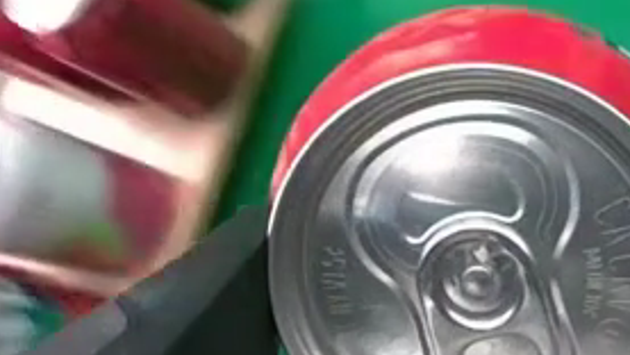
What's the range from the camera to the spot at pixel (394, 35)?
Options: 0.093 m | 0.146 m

0.093 m

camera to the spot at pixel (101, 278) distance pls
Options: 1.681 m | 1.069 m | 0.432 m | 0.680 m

0.432 m

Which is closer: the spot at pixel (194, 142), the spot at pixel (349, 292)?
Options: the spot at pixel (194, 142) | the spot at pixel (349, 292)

the spot at pixel (349, 292)

